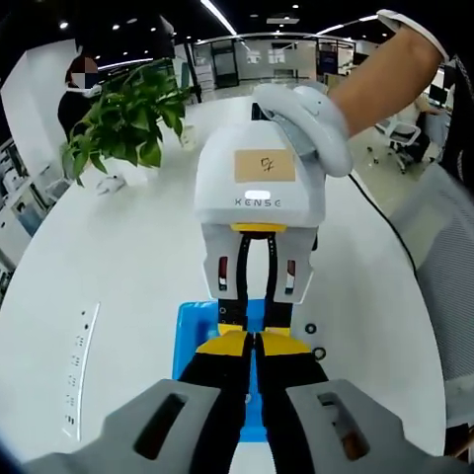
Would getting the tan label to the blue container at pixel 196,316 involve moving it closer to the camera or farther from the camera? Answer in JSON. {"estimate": "farther"}
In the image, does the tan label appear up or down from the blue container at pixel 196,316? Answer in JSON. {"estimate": "up"}
